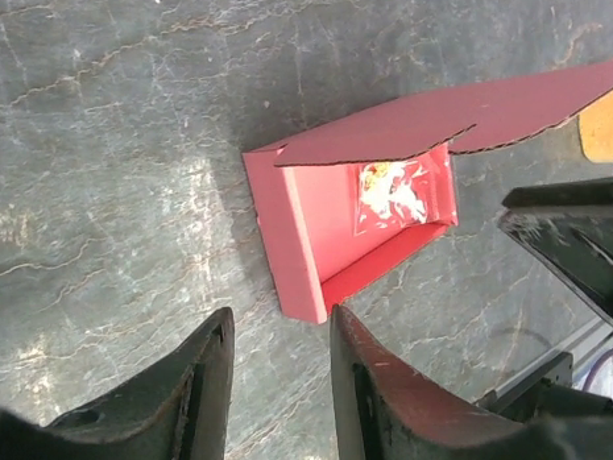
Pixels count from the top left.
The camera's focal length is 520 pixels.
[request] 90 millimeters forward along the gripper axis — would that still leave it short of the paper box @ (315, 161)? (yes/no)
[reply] no
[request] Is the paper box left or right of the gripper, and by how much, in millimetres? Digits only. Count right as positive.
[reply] 13
